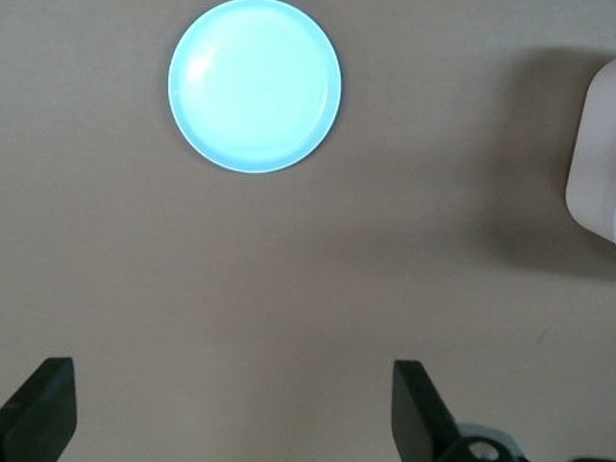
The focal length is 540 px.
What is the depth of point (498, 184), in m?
0.620
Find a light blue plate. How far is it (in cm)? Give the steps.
Position in the image: (255, 68)
Edge pixels: (168, 84), (339, 84)
Span in pixels = 339 − 168 = 171 px
Physical span ≈ 18.6 cm
Depth = focal length × physical span ÷ span in pixels = 540 × 18.6 ÷ 171 = 58.7 cm
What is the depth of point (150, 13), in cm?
58.7
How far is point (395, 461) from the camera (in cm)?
67.9
